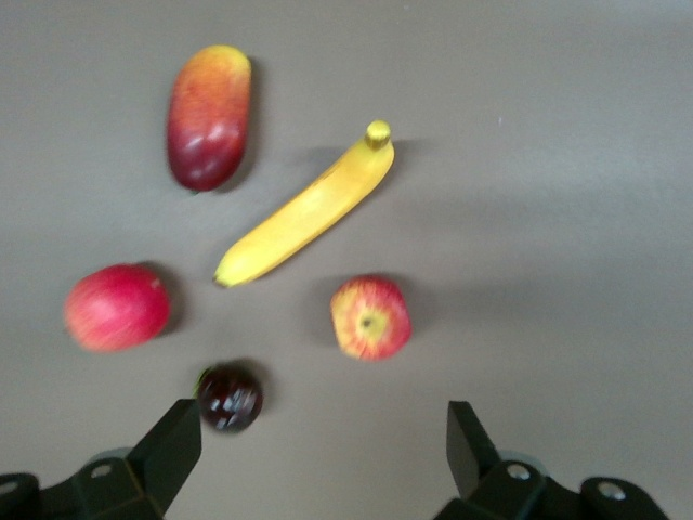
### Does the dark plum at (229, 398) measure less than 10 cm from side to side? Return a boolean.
True

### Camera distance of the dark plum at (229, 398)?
0.366 m.

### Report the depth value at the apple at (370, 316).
0.340 m.

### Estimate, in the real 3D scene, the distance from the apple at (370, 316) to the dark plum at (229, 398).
0.146 m.

